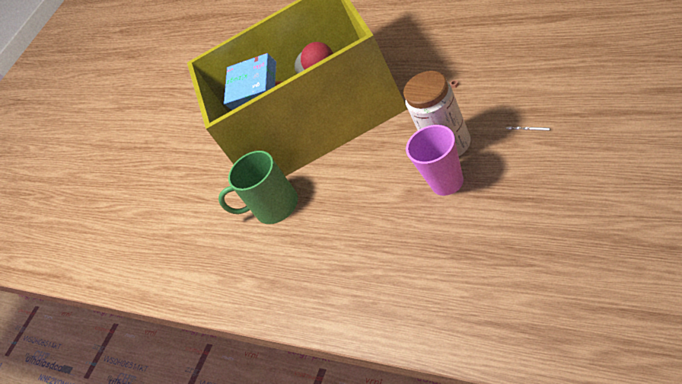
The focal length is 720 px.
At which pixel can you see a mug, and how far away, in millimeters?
(263,196), 1142 millimeters

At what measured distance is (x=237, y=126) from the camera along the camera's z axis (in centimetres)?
115.1

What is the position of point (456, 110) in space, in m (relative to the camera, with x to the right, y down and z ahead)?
(0.171, -0.120, 1.070)

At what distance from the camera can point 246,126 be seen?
1157 millimetres

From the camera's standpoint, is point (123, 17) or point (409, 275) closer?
point (409, 275)

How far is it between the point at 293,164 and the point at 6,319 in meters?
1.787

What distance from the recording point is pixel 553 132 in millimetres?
1084

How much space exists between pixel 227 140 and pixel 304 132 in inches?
5.12

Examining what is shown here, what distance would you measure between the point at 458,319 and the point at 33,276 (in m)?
0.832

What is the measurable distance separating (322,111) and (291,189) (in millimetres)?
137

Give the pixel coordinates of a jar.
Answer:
(436,106)

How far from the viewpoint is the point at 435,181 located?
1060mm

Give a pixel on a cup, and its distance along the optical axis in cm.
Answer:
[431,148], 108.7 cm

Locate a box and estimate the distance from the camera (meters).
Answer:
[249,80], 1.226 meters

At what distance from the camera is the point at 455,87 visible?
122.1 centimetres

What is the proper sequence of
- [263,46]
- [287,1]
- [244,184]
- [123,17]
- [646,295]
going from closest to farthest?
[646,295] < [244,184] < [263,46] < [287,1] < [123,17]

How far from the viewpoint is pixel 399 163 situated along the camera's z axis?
1168 millimetres

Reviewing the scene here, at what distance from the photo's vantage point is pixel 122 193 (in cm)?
140.3

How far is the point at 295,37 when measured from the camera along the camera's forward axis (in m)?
1.300

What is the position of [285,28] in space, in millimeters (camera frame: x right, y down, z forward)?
(-98, -290, 1282)

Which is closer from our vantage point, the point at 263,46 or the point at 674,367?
the point at 674,367
